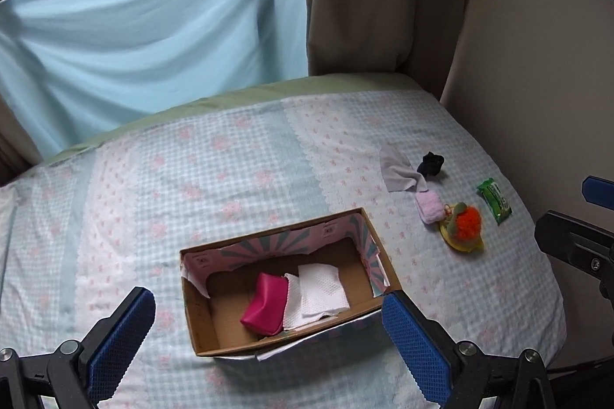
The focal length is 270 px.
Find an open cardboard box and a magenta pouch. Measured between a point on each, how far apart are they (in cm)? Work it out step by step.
Open cardboard box: at (269, 239), depth ≈ 44.4 cm
Magenta pouch: at (264, 309), depth ≈ 40.9 cm
Gap in the image plane ≈ 11.0 cm
Depth gap = 44.4 − 40.9 = 3.5 cm
Total distance = √(gap in the image plane² + depth gap²) = √(11.0² + 3.5²) = 11.5 cm
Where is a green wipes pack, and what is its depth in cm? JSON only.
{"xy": [495, 199], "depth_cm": 48.9}
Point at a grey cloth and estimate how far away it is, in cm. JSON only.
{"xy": [396, 171], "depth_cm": 58.8}
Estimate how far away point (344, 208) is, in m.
0.553
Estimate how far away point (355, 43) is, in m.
0.732
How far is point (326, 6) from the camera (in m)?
0.619
